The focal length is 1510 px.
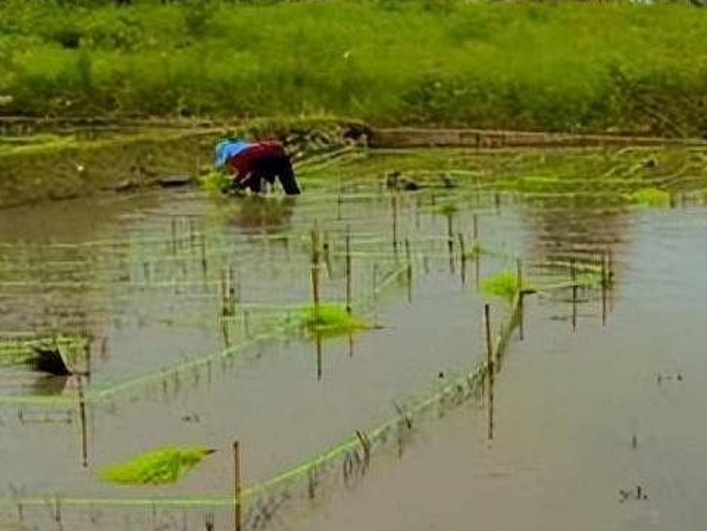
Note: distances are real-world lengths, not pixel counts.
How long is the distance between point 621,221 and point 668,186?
2.83 metres

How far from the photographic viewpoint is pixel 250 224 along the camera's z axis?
38.8ft

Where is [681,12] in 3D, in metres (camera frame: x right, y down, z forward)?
(6.00, -4.63, 27.47)

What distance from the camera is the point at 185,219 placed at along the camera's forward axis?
40.4ft

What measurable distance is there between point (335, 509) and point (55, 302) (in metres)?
4.19

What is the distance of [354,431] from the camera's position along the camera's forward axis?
5.69 meters

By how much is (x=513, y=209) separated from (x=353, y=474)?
7.64 meters

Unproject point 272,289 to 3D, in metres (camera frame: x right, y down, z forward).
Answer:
(-0.46, 0.14, 8.79)

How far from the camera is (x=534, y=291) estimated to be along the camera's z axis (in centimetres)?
851

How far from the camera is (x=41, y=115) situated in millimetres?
19758

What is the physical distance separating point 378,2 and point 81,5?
6331 mm

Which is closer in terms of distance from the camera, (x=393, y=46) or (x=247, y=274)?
(x=247, y=274)

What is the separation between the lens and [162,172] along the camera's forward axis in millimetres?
15524

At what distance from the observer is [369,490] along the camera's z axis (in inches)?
195

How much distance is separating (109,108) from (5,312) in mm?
12245

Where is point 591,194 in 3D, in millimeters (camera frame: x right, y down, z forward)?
(2150, -637, 13573)

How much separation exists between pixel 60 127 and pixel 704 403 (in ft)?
46.5

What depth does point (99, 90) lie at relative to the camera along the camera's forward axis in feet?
66.8

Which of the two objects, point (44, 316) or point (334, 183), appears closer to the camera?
point (44, 316)

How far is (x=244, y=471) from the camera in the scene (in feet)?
17.1

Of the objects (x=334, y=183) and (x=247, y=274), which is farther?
(x=334, y=183)

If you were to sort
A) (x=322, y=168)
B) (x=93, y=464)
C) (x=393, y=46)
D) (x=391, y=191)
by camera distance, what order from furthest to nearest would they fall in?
1. (x=393, y=46)
2. (x=322, y=168)
3. (x=391, y=191)
4. (x=93, y=464)

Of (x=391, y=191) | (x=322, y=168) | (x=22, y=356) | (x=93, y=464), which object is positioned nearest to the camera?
(x=93, y=464)
